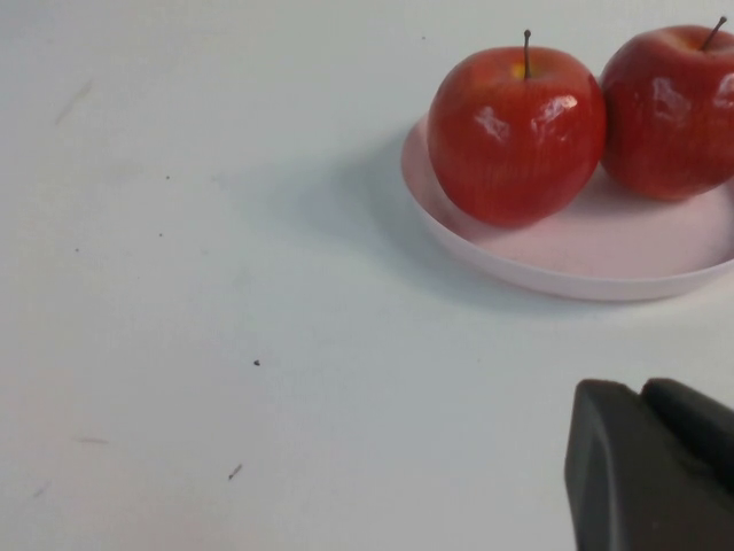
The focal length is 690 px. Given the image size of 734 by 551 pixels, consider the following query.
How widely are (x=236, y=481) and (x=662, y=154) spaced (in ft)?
0.748

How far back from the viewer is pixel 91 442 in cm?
26.4

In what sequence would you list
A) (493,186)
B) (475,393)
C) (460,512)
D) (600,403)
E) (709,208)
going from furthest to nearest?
(709,208) > (493,186) > (475,393) > (460,512) > (600,403)

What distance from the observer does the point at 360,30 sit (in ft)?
1.755

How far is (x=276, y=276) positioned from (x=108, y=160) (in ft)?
0.515

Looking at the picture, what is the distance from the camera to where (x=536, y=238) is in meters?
0.336

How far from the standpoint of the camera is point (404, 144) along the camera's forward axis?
382mm

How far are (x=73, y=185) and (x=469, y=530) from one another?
295 millimetres

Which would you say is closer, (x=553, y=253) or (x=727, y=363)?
(x=727, y=363)

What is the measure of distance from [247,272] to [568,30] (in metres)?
0.331

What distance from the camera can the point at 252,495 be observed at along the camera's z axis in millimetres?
243

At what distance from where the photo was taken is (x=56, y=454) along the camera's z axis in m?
0.261

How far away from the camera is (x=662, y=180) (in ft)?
1.052

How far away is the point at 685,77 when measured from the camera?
295 mm

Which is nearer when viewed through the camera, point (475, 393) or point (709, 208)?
point (475, 393)

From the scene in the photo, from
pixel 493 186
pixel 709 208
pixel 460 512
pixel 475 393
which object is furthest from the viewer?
pixel 709 208

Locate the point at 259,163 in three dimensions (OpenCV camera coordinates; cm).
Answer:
(-6.0, -7.1, 40.3)

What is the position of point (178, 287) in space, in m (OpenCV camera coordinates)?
(-0.087, 0.001, 0.327)

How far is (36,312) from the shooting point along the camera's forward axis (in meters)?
0.319

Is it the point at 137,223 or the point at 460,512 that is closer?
the point at 460,512

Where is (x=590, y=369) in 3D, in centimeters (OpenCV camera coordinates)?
(9.0, 3.3, 27.6)

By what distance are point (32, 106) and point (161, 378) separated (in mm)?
282
